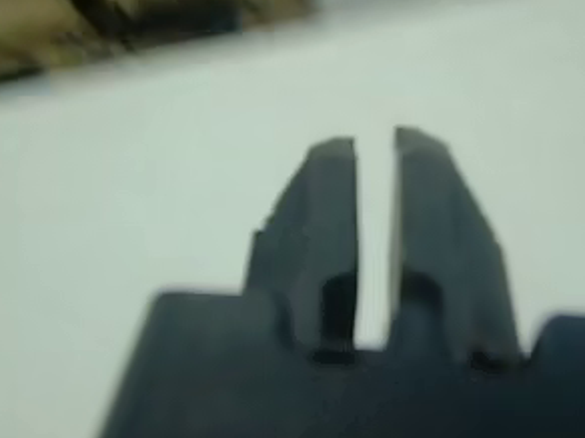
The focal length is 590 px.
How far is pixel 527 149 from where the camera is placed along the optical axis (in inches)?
14.29

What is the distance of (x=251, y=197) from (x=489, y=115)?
0.604ft

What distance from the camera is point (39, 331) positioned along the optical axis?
28.7 centimetres

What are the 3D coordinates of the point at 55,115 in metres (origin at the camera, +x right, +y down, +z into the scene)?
(-0.194, -0.087, 0.513)

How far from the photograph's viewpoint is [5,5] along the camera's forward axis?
2.473m

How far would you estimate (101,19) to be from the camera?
7.343ft

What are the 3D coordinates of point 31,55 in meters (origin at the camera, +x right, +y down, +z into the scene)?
(-1.072, -0.683, 2.575)

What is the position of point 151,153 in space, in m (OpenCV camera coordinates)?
(-0.098, -0.047, 0.429)

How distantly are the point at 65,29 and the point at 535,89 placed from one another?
2490 mm

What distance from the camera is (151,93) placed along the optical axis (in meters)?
0.533

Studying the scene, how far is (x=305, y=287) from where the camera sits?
0.261 feet

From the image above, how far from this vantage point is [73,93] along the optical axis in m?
0.556

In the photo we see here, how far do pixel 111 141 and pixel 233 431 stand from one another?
433mm

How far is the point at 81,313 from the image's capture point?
0.959 ft

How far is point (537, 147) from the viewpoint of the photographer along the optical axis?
361 mm
